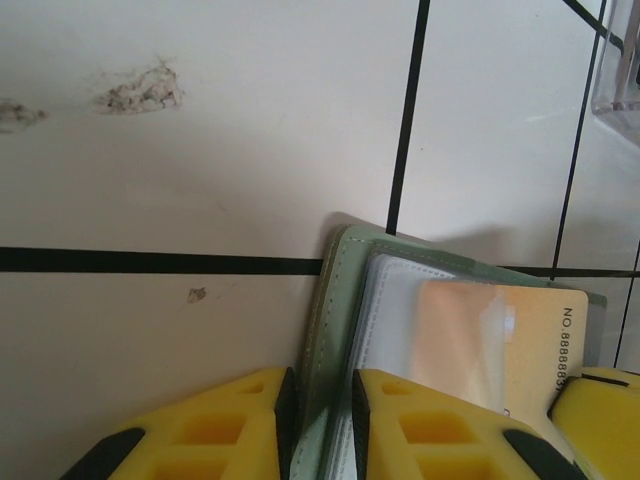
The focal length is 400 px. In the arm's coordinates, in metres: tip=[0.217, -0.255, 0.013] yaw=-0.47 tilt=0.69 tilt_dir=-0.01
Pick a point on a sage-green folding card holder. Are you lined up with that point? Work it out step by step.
Sage-green folding card holder: pixel (338, 290)
Where the gripper would land if it went straight down: (324, 386)
Offset right in the picture ≈ 0.004 m
Offset up in the picture ≈ 0.022 m
Picture right, in the arm's axes = (cos(yaw), sin(yaw)) = (cos(-0.47), sin(-0.47)) = (0.892, -0.453)
Picture up, in the arm's axes = (-sin(yaw), cos(yaw)) = (0.453, 0.892)
Move = offset right × picture right + offset up × picture up = 0.004 × (0.892, -0.453) + 0.022 × (0.453, 0.892) = (0.014, 0.018) m
Target = tip + move = (0.217, -0.255) + (0.014, 0.018) = (0.231, -0.237) m
Length of the move = √(0.014² + 0.018²) = 0.023 m
Lined up (within 0.02 m)? 0.023 ≥ 0.02, so no
